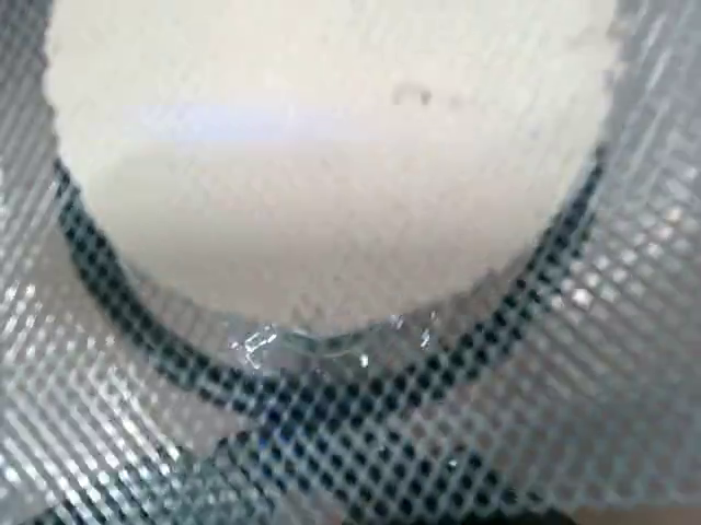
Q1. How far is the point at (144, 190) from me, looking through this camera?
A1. about 6.1 centimetres

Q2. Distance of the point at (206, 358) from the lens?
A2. about 7.4 centimetres

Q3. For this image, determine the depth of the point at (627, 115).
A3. about 5.5 centimetres

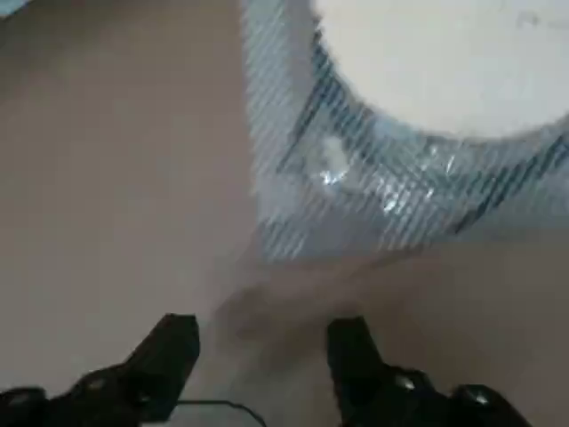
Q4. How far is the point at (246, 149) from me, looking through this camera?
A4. about 22.2 centimetres

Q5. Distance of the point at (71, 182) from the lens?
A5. about 23.2 centimetres

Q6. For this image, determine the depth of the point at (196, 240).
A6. about 22.1 centimetres

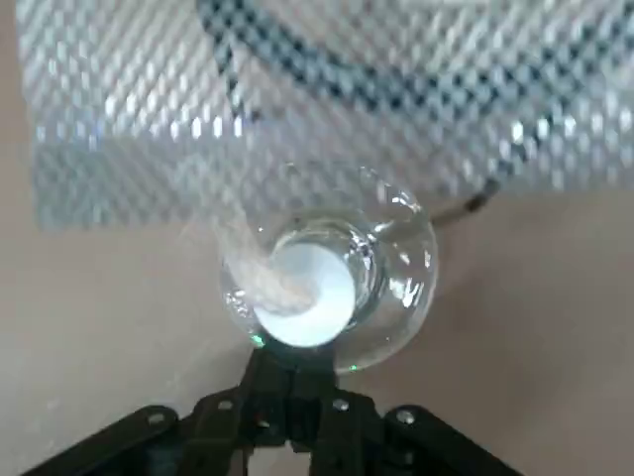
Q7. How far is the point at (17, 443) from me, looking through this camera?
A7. about 20.1 centimetres

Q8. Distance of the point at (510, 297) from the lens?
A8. about 17.3 centimetres

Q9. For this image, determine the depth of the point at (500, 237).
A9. about 17.2 centimetres

